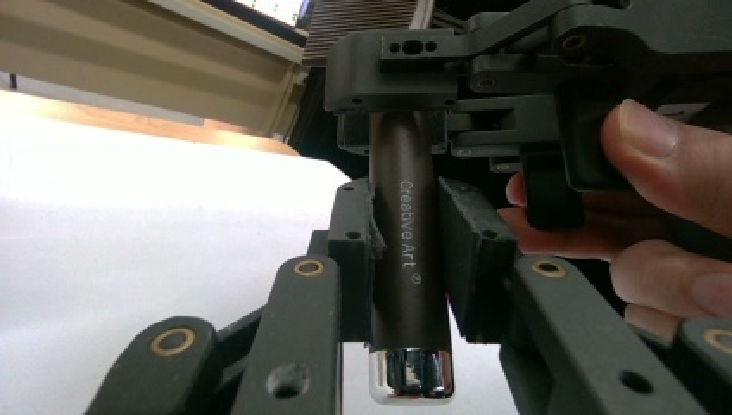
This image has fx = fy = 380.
Of the spot at 76,284 and the spot at 703,210, nearest the camera position is the spot at 703,210.
The distance from the camera to the spot at 385,374 comes out to 80 mm.
The Euclidean distance from the spot at 703,210 to the spot at 580,30 measures 50 mm.
Of the two, the spot at 90,158 and the spot at 580,30, the one nearest the camera is the spot at 580,30.
The spot at 705,102 lies at roughly 100 mm from the camera.
From the viewpoint of this photo, the spot at 327,291 is 66 mm away.
The real-world distance between the spot at 76,284 and the spot at 705,102 is approximately 243 mm.
